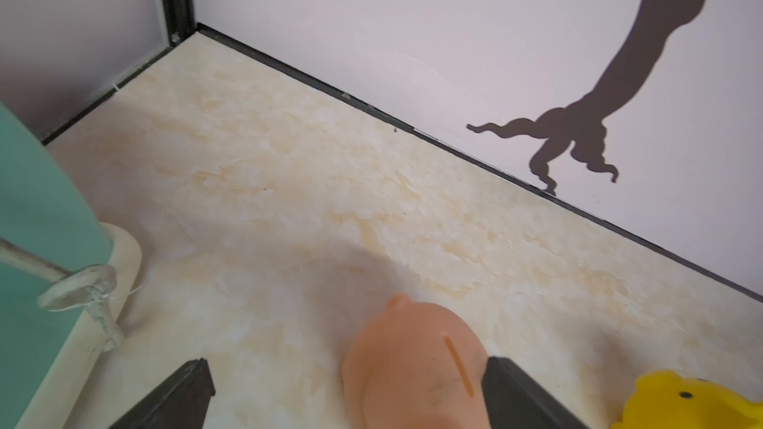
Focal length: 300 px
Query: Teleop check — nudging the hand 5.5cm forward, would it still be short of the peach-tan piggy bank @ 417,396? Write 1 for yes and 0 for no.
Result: 0
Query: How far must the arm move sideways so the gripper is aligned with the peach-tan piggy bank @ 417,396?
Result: right by 4.0cm
